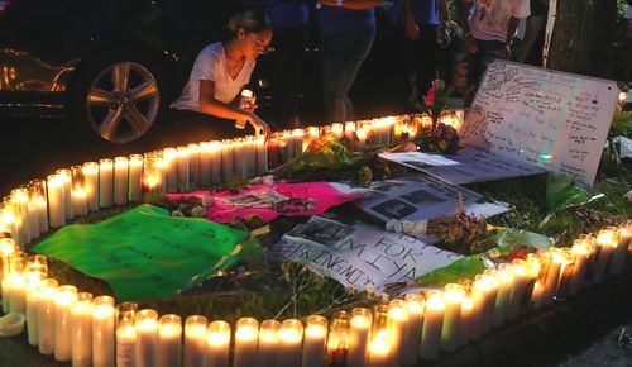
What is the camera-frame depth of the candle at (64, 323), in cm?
261.9
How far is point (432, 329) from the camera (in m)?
2.805
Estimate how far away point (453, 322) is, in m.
2.873
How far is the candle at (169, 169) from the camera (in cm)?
424.6
